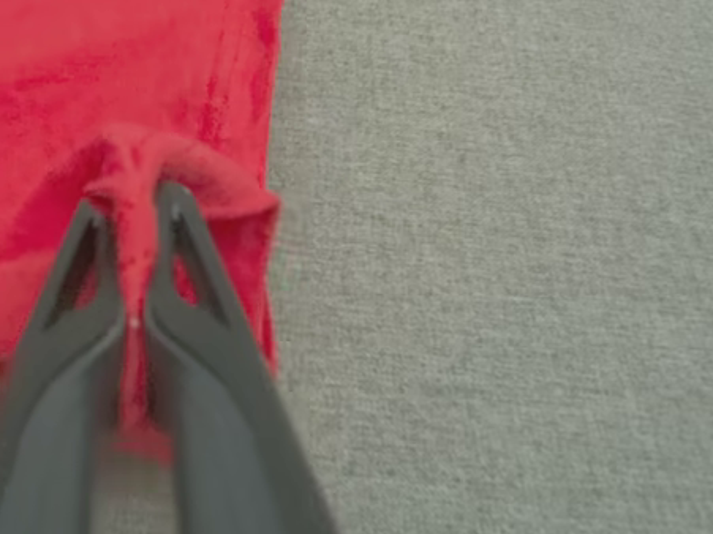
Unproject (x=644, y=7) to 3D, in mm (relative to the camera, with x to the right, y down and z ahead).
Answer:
(89, -83, 276)

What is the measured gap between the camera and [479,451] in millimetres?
182

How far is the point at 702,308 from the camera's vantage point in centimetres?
21.8

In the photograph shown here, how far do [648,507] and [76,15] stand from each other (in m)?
0.171

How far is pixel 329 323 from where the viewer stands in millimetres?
184

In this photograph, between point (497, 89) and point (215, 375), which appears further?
point (497, 89)

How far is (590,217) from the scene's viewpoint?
8.74 inches

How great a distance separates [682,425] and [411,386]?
5.9 cm

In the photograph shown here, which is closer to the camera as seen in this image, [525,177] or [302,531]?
[302,531]

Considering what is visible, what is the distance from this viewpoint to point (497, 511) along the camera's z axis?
0.177m

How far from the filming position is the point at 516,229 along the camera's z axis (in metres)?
0.213

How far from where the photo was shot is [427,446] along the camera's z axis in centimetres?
17.8

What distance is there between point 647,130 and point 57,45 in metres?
0.164

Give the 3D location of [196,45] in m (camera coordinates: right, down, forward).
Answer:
(-0.039, -0.057, 0.199)

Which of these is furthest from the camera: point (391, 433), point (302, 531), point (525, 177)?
point (525, 177)

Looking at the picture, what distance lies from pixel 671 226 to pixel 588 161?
0.080 feet

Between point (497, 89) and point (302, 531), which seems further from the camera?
point (497, 89)

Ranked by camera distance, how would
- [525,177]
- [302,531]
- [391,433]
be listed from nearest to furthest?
[302,531] → [391,433] → [525,177]

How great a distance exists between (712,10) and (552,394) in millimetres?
162

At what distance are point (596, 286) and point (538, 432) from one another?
0.139 feet

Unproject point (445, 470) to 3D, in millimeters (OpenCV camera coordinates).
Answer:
(16, 40, 177)

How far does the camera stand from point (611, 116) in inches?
9.61

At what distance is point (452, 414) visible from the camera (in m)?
0.183
